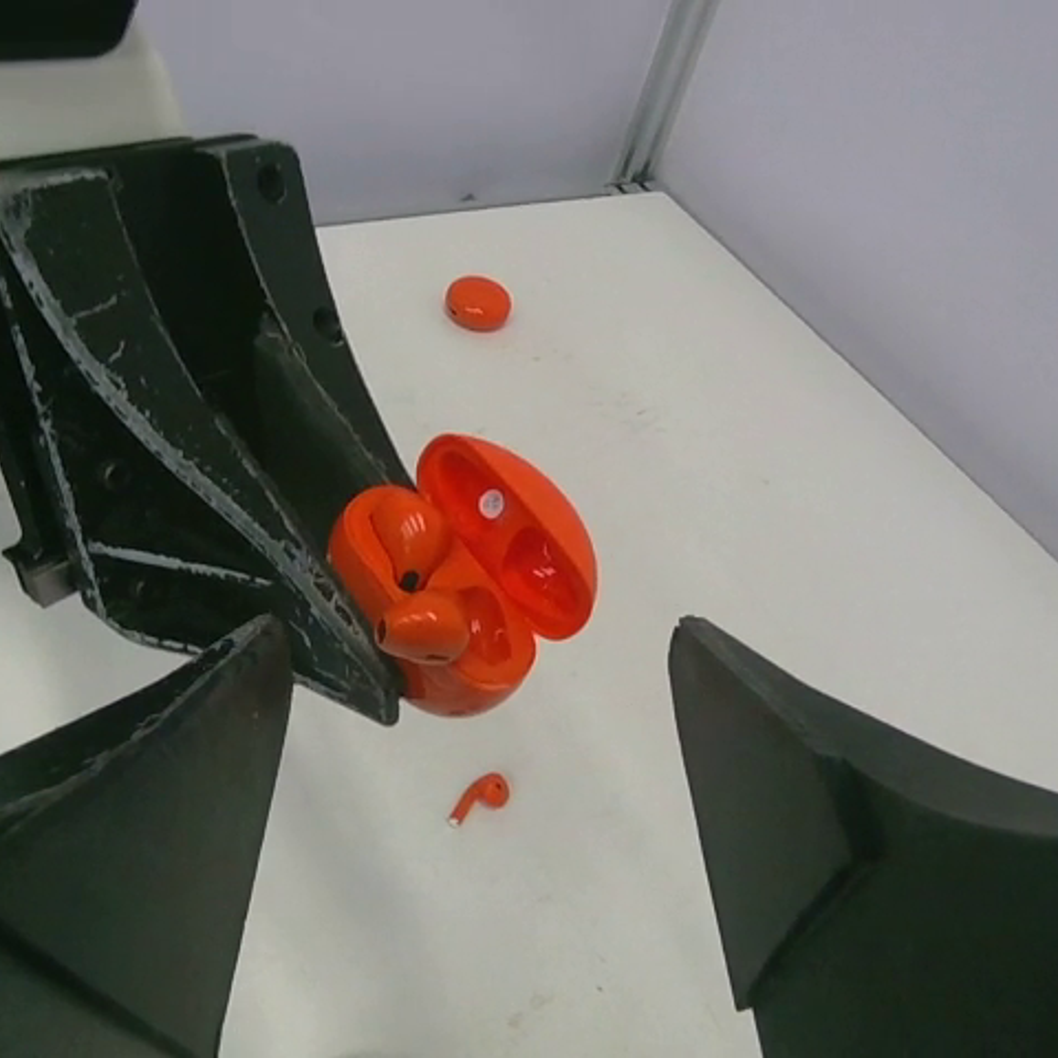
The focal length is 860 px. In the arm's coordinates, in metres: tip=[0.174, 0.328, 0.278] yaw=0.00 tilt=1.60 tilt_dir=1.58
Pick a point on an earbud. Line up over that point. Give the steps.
Earbud: at (411, 527)
Going straight down, the gripper lands at: (467, 677)
Offset right in the image ~ -0.014 m
Offset up in the image ~ 0.023 m
Image right, in the arm's axes = (cos(yaw), sin(yaw)) = (cos(0.00), sin(0.00)) = (1.000, 0.000)
Image up, in the arm's axes = (-sin(yaw), cos(yaw)) = (0.000, 1.000)
Move = offset right * image right + offset up * image up = -0.014 * (1.000, 0.000) + 0.023 * (0.000, 1.000) = (-0.014, 0.023) m
New position = tip + move = (0.174, 0.328) + (-0.014, 0.023) = (0.160, 0.351) m
Length of the move = sqrt((-0.014)**2 + 0.023**2) = 0.027 m
Lined up before the move (within 0.02 m)? 0.027 >= 0.02, so no
